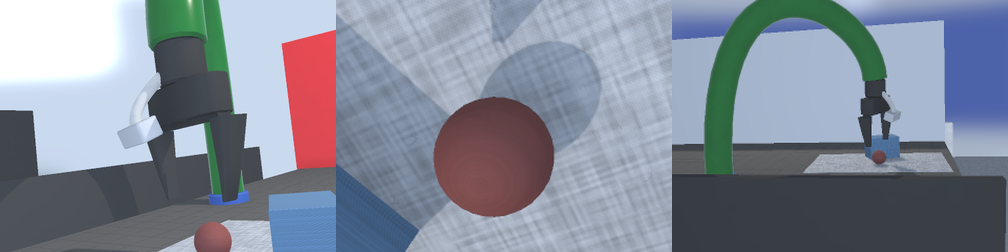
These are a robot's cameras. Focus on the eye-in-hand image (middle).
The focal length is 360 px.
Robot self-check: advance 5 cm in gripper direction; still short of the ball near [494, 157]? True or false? false
